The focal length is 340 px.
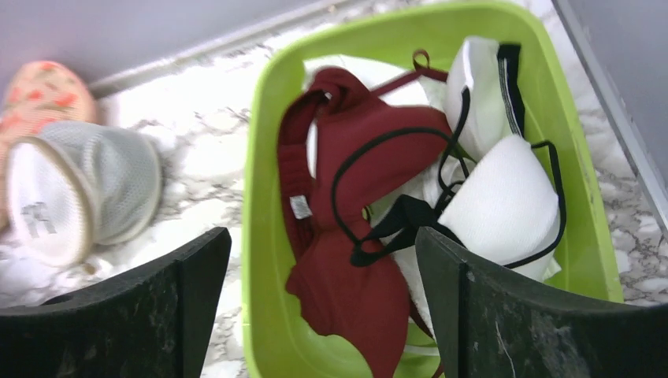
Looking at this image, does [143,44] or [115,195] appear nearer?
[115,195]

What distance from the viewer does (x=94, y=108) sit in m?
0.484

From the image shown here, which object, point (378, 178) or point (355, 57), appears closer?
point (378, 178)

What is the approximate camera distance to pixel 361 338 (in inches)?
11.73

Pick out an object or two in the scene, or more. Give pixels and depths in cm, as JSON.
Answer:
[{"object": "white garment", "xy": [505, 189], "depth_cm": 22.4}, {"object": "beige pouch", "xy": [47, 201], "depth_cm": 37.2}, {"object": "green tub", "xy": [263, 165], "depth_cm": 33.9}, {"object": "dark red garment", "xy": [382, 168], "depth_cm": 26.0}]

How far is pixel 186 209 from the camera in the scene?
0.427 meters

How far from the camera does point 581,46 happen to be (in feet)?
1.206

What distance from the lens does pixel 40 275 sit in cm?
46.2

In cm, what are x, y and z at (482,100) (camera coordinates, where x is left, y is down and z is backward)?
(-11.4, -7.1, -26.5)

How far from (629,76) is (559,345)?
15.93 inches

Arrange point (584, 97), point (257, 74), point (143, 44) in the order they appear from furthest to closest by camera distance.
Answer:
point (143, 44), point (257, 74), point (584, 97)

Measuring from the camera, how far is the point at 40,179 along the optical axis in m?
0.369

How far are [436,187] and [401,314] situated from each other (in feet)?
0.316

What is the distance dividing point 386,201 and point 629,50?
30.4 cm

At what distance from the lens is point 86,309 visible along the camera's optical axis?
2.49 inches

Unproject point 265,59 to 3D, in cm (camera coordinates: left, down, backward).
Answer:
(9.6, -17.9, -46.3)

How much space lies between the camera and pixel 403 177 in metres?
0.253

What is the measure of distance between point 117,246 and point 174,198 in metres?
0.096
